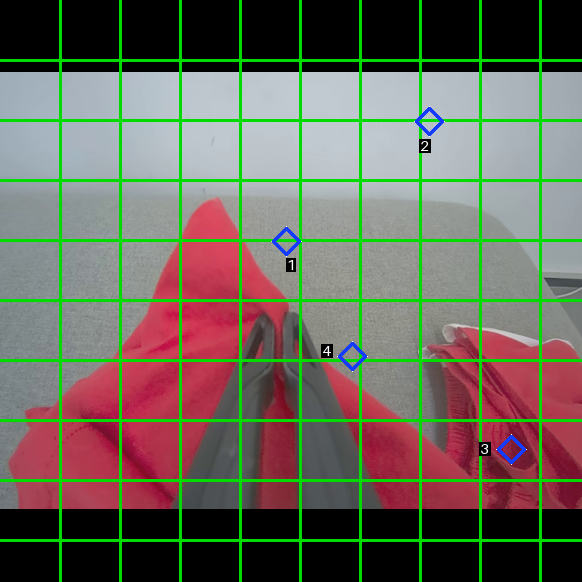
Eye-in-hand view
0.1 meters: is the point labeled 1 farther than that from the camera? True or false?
true

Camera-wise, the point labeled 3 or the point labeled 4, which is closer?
point labeled 3

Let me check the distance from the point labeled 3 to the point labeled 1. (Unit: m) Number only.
0.252

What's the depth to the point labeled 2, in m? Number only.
0.431

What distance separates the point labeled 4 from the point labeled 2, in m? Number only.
0.382

